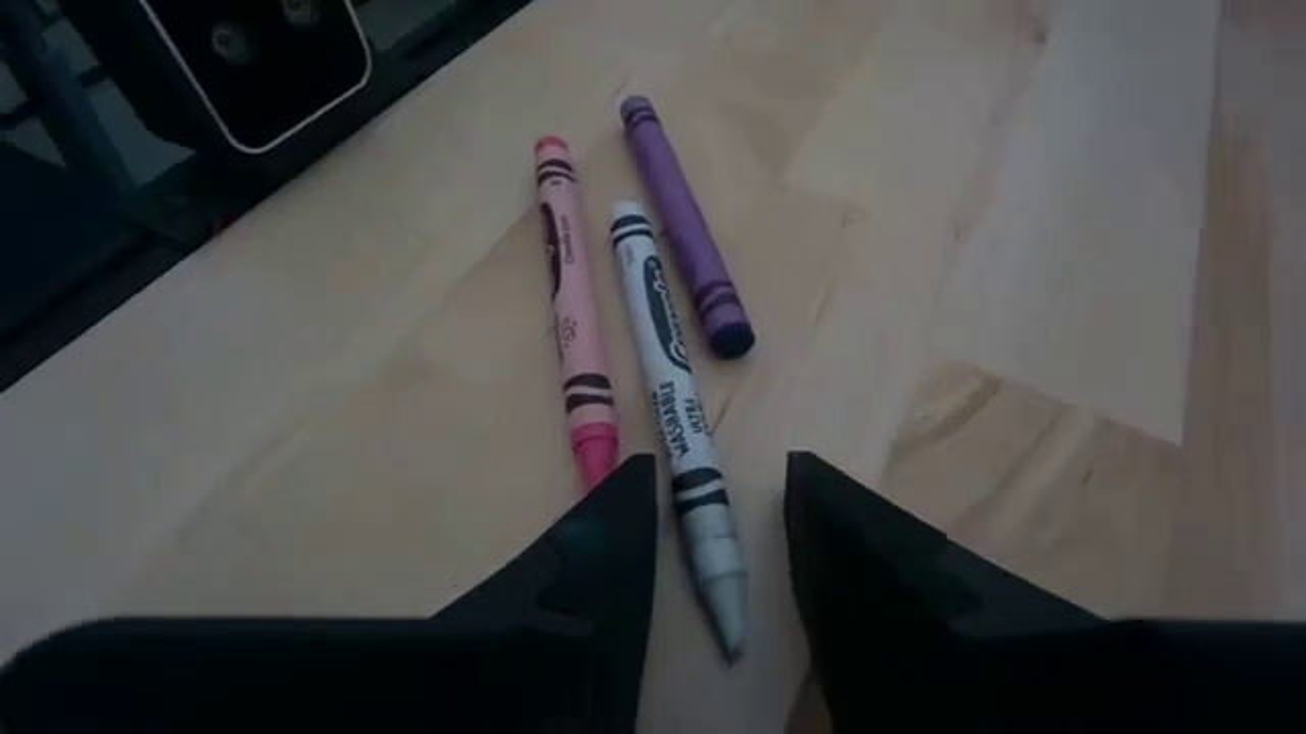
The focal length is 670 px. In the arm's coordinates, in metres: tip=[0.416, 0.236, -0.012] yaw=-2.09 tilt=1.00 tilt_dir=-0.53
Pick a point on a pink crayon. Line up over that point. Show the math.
Pink crayon: pixel (586, 386)
Spot straight below the gripper: (722, 483)
Gap right in the picture ≈ -0.022 m
Gap up in the picture ≈ 0.013 m
Picture right, in the arm's axes = (cos(yaw), sin(yaw)) = (cos(-2.09), sin(-2.09)) = (-0.496, -0.868)
Picture up, in the arm's axes = (-sin(yaw), cos(yaw)) = (0.868, -0.496)
Move = gap right × picture right + gap up × picture up = -0.022 × (-0.496, -0.868) + 0.013 × (0.868, -0.496) = (0.022, 0.013) m
New position = tip + move = (0.416, 0.236) + (0.022, 0.013) = (0.438, 0.249) m
Distance to move = √(0.022² + 0.013²) = 0.026 m
Lined up before the move (within 0.02 m)? 0.026 ≥ 0.02, so no
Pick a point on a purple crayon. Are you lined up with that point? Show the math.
Purple crayon: pixel (700, 264)
Spot straight below the gripper: (722, 483)
Gap right in the picture ≈ -0.003 m
Gap up in the picture ≈ 0.040 m
Picture right, in the arm's axes = (cos(yaw), sin(yaw)) = (cos(-2.09), sin(-2.09)) = (-0.496, -0.868)
Picture up, in the arm's axes = (-sin(yaw), cos(yaw)) = (0.868, -0.496)
Move = gap right × picture right + gap up × picture up = -0.003 × (-0.496, -0.868) + 0.040 × (0.868, -0.496) = (0.036, -0.017) m
New position = tip + move = (0.416, 0.236) + (0.036, -0.017) = (0.452, 0.219) m
Distance to move = √(0.036² + (-0.017)²) = 0.040 m
Lined up (within 0.02 m)? 0.040 ≥ 0.02, so no
